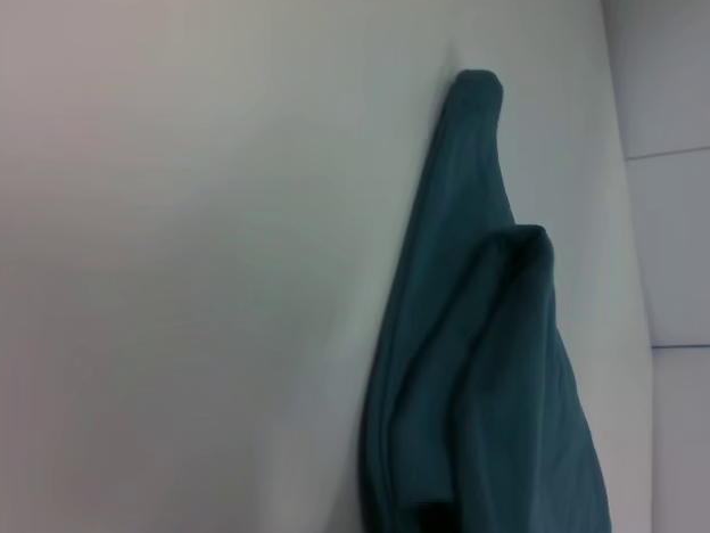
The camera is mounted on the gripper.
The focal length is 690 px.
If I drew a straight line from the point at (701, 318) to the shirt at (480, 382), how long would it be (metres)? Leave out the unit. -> 0.974
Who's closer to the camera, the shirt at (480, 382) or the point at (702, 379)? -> shirt at (480, 382)
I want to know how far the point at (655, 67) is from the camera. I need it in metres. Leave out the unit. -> 0.855
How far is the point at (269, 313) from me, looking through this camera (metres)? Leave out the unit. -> 0.157
